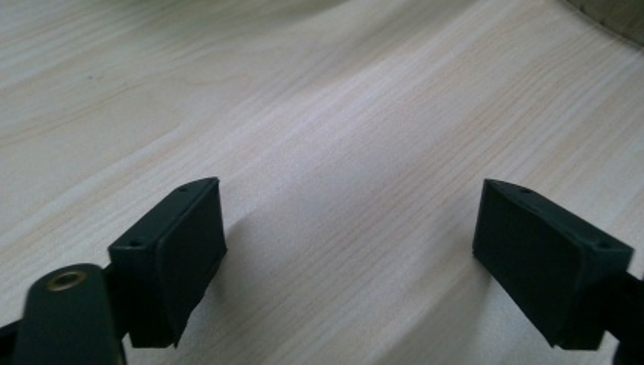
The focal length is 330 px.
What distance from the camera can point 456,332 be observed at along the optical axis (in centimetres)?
9.3

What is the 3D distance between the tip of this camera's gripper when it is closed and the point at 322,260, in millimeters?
22

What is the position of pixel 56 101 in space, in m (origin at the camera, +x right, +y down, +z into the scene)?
(-0.105, -0.032, 0.129)

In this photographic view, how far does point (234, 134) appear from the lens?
12.2 centimetres

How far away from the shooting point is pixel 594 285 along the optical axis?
0.061 metres

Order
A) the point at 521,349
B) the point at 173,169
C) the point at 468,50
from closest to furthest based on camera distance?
the point at 521,349, the point at 173,169, the point at 468,50

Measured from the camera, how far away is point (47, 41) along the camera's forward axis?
0.143m

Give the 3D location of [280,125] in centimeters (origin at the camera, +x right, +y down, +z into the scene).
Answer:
(-1.6, -2.2, 12.4)

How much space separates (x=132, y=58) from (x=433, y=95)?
0.126 meters

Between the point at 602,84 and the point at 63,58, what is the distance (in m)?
0.225

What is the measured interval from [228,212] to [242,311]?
0.032 m

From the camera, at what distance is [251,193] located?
0.112 m

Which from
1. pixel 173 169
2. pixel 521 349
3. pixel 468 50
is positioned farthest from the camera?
pixel 468 50

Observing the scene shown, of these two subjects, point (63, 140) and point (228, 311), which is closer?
point (228, 311)

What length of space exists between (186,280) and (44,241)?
0.069 metres

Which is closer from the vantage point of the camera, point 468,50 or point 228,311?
point 228,311

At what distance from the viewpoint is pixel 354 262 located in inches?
4.01

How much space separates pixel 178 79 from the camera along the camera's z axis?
0.440 feet

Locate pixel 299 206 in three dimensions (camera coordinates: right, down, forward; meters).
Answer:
(-0.007, 0.008, 0.110)

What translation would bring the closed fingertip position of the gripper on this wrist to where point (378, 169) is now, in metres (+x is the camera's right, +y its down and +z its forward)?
(0.010, -0.012, 0.003)

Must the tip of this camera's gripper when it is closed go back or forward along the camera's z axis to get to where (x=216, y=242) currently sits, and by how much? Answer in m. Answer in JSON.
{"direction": "back", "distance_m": 0.029}

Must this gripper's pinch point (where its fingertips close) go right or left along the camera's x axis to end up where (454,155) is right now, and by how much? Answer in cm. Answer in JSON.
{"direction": "right", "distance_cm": 3.8}

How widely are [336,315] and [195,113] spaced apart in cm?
9.0

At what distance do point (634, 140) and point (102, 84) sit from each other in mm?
207

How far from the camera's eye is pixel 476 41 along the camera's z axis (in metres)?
0.144

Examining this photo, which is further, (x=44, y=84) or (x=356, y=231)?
(x=44, y=84)

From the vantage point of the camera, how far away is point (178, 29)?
0.482 feet
